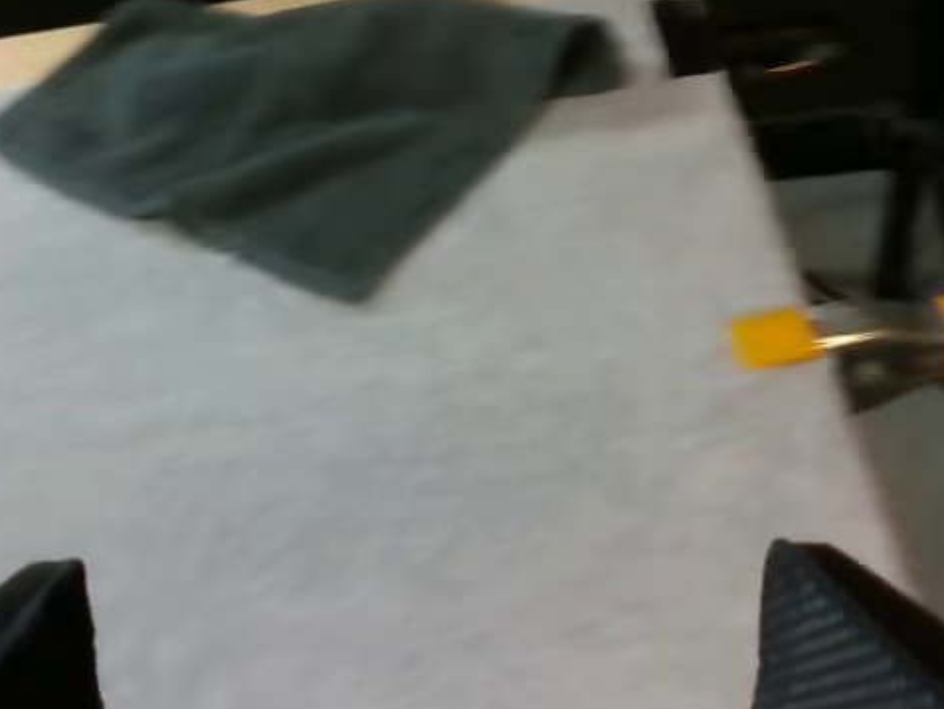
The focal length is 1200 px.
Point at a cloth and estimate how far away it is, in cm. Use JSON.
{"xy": [301, 139], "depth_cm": 67.3}
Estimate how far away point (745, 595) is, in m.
0.477
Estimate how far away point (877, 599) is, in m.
0.097
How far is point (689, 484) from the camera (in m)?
0.513
